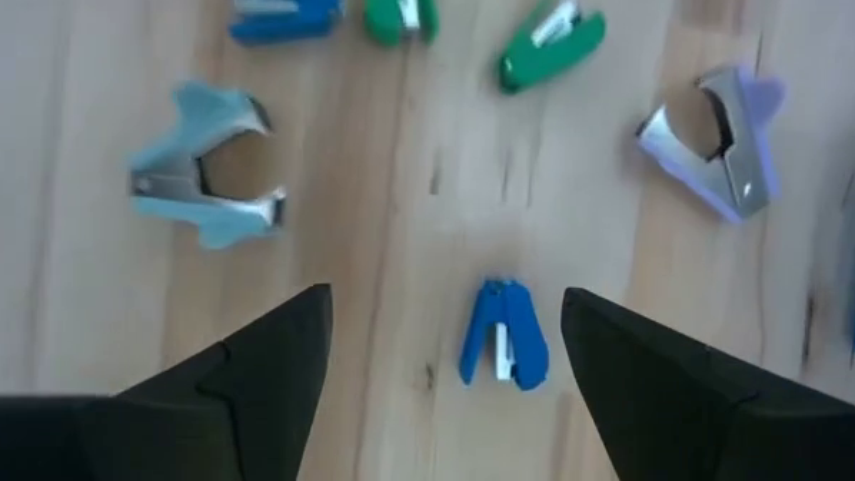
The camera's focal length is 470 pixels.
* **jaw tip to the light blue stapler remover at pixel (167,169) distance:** 10.7 cm
